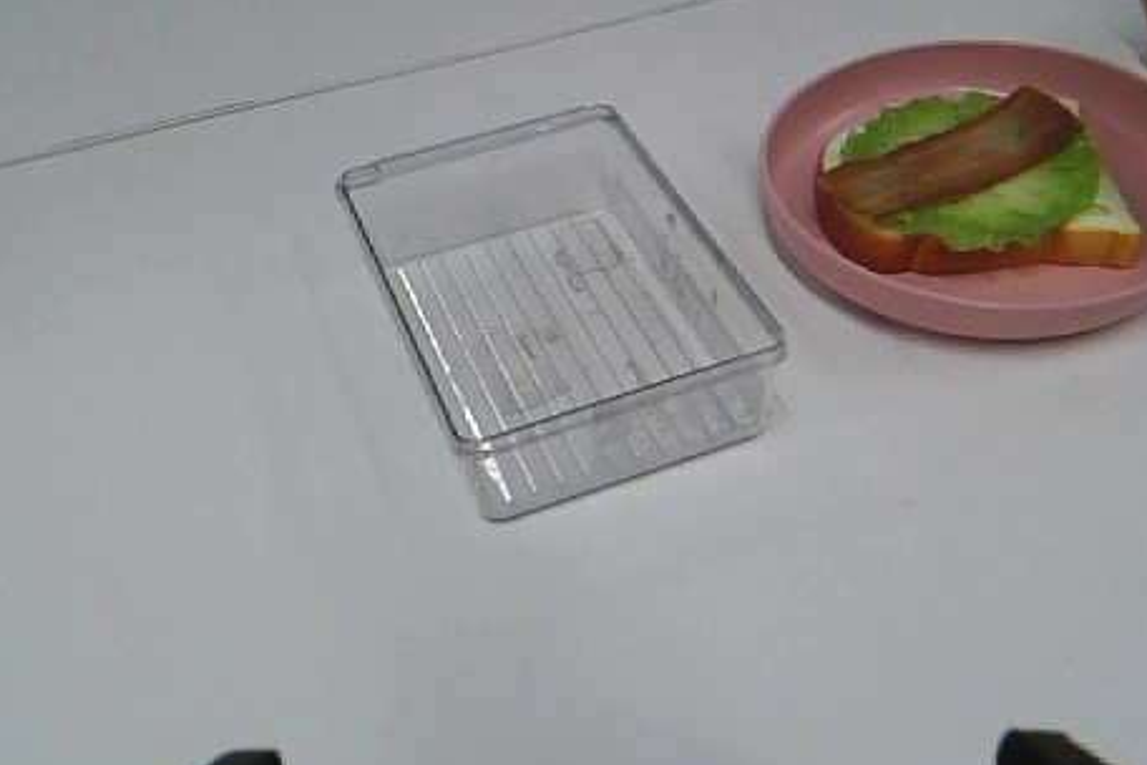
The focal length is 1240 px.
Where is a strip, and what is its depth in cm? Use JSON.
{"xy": [1030, 127], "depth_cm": 56.8}
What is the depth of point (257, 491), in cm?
49.4
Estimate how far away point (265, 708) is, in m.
0.426
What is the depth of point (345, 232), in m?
0.605
